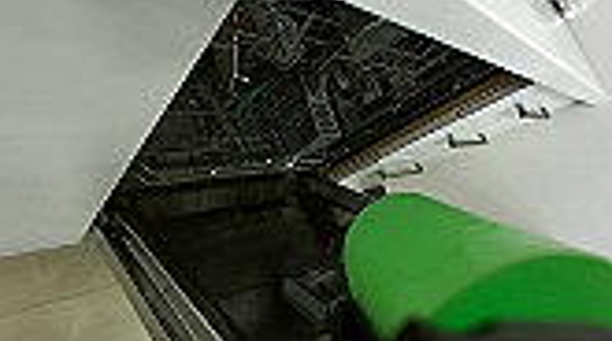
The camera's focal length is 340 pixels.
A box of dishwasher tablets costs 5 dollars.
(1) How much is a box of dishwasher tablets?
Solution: A box of dishwasher tablets costs 5 dollars.
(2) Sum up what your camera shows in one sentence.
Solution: A dishwasher stands open with its dark interior and wire racks visible, and a rounded green object is in the foreground.
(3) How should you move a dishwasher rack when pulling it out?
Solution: Slowly and straight along its rails.
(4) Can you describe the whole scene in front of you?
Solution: The view is tilted, looking into an open dishwasher with wire racks inside a dark interior. White panels surround it, and a patch of light beige floor shows at the lower left. A smooth, rounded green object fills the lower right.
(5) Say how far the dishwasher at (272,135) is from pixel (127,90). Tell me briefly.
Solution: Best guess: 29 inches.
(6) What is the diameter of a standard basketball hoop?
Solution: A standard basketball hoop is 18 inches, or about 46 centimetres, in diameter.
